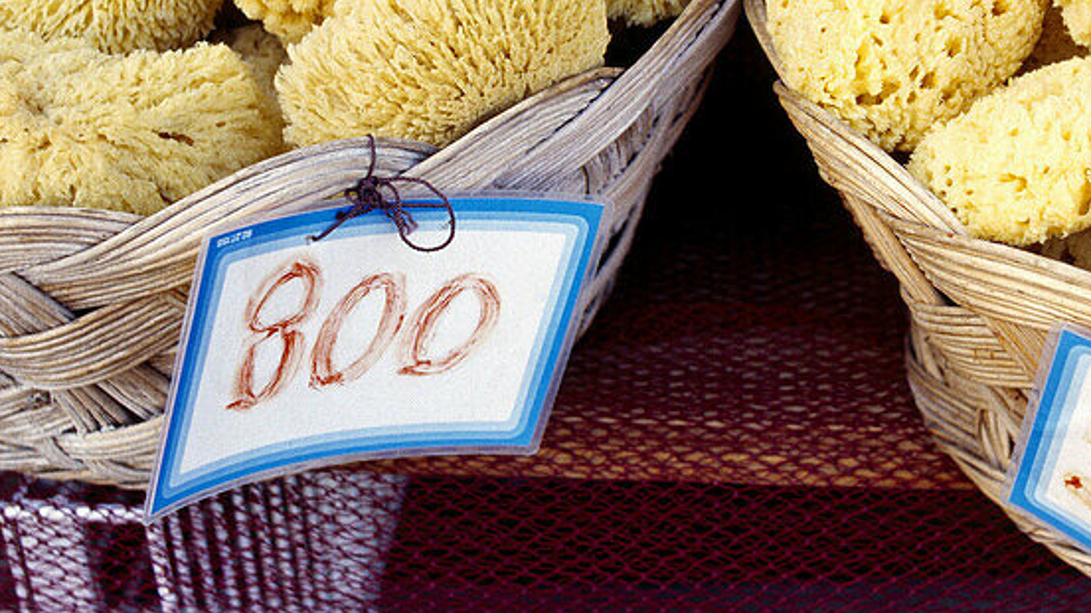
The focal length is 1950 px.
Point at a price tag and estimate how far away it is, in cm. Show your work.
Position in the image: (374, 339)
Edge pixels: (168, 408), (591, 260)
Apparent size = sqrt((591 - 168)^2 + (408 - 260)^2) = 448 px
Real size: about 11.0 cm
Depth = focal length * real size / apparent size = 1950 * 11.0 / 448 = 47.9 cm
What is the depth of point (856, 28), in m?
0.479
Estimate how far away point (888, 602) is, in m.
0.563
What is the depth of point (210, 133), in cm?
51.0
